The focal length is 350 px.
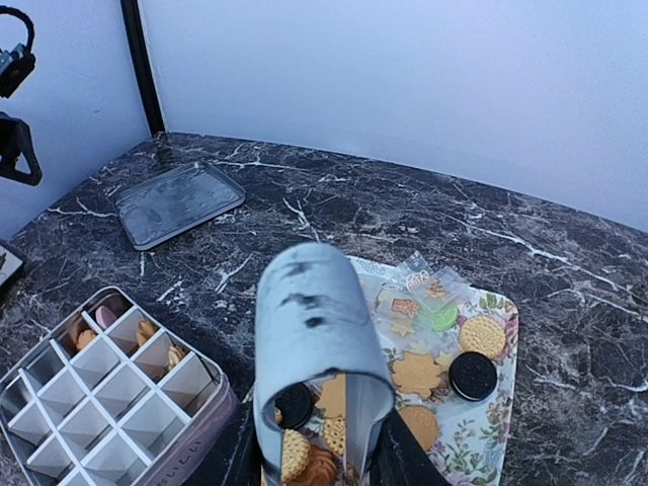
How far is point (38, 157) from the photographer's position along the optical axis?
21.39 inches

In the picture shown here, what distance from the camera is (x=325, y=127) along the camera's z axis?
630 millimetres

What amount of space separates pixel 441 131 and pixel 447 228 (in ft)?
0.651

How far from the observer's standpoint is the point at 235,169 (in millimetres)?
590

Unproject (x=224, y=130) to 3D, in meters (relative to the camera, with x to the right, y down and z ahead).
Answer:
(-0.204, -0.257, 0.740)

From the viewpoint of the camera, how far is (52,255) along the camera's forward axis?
0.436 meters

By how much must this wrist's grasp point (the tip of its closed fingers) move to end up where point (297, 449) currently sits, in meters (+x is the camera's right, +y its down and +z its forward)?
(-0.013, 0.095, 0.125)

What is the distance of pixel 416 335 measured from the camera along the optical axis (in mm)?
309

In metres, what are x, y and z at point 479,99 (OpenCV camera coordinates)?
(0.260, -0.227, 0.474)

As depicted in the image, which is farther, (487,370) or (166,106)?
(166,106)

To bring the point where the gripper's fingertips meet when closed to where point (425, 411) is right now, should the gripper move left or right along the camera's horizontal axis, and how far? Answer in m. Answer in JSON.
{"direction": "right", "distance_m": 0.090}

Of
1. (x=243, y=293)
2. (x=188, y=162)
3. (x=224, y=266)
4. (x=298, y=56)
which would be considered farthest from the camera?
(x=188, y=162)

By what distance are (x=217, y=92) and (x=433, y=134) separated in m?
0.458

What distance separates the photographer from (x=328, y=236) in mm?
439

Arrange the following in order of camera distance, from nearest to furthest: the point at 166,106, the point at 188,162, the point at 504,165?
the point at 504,165 < the point at 188,162 < the point at 166,106

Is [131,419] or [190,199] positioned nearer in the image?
[131,419]

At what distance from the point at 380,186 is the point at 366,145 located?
132 mm

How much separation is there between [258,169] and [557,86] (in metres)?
0.512

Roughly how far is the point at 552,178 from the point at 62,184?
3.155 ft

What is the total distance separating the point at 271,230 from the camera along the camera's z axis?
17.93 inches

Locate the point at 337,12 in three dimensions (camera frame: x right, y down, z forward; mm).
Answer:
(38, -379, 482)

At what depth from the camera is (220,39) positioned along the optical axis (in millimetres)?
599

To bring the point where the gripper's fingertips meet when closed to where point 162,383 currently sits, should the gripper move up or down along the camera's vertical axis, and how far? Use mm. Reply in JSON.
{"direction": "down", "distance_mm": 55}

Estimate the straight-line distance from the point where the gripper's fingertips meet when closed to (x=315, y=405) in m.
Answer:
0.177

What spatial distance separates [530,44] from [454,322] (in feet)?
1.369

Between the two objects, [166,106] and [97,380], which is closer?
[97,380]

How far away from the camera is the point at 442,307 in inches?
12.61
